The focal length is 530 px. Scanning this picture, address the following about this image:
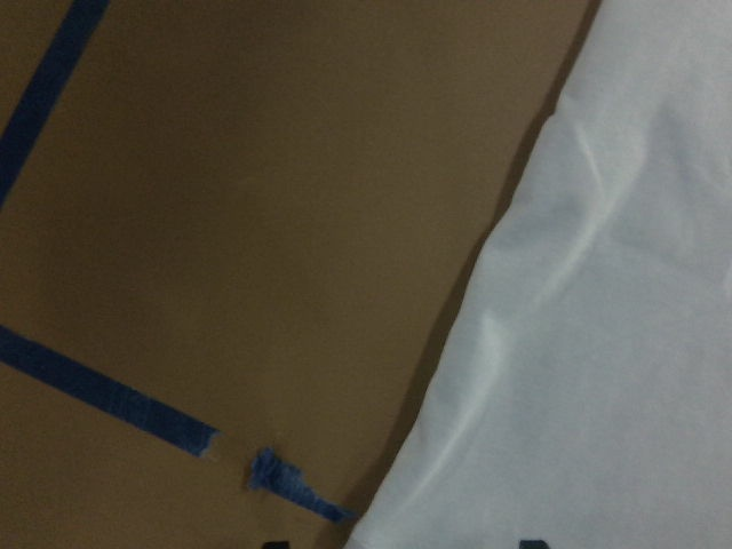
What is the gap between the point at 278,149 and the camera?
16.7 centimetres

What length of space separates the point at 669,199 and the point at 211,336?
0.506 ft

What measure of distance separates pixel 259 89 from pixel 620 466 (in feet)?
0.546

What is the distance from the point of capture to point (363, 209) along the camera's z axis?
0.550 feet

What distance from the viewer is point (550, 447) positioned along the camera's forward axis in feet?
0.557

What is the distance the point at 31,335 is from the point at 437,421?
0.420 ft

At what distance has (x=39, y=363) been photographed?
0.162 metres

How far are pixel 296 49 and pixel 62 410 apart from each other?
13.3 cm

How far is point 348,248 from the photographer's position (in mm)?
167

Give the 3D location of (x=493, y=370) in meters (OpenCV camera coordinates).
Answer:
(0.040, 0.029, 0.168)

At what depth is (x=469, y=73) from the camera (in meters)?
0.170

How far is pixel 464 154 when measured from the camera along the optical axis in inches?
6.68

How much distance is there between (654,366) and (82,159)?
19.3 cm

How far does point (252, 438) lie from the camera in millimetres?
165

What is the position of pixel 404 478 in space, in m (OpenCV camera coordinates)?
(0.012, 0.063, 0.166)

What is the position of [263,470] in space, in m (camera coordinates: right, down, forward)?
(-0.032, 0.059, 0.164)

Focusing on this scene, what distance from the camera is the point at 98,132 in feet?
0.540

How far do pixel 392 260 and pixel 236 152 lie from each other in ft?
0.195
